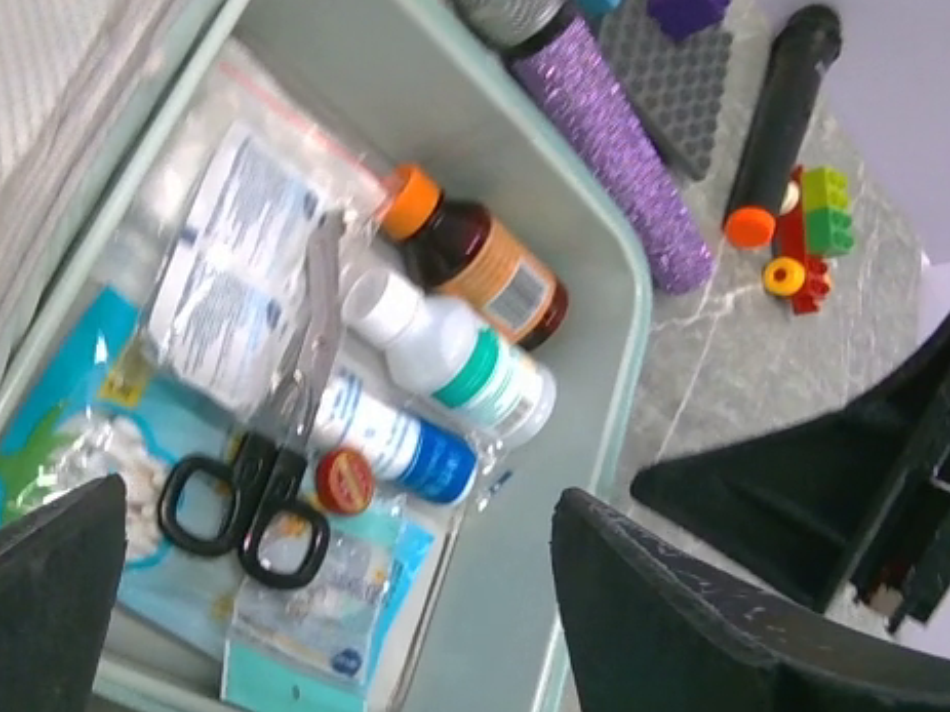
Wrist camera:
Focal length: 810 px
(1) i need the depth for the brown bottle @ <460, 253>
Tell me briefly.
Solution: About 0.344 m.
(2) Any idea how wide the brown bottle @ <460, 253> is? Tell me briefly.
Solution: That'd be about 0.038 m.
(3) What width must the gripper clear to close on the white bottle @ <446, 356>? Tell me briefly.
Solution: That'd be about 0.040 m.
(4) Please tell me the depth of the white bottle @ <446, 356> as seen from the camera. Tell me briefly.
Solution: Around 0.329 m.
